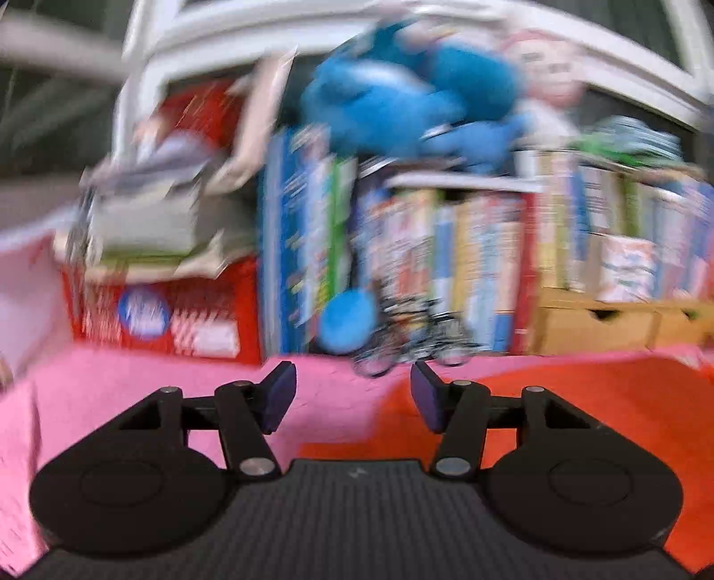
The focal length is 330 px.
(1) need distance point x=316, y=86 to point x=525, y=119
Measure in centimeters. Digits only.
Solution: 27.6
(2) distance from point x=370, y=114 to point x=174, y=345, in centimeters? Digits only.
Solution: 39.3
(3) What's the depth of point x=370, y=114 in this frame, in centimeters? Digits only.
Solution: 35.7
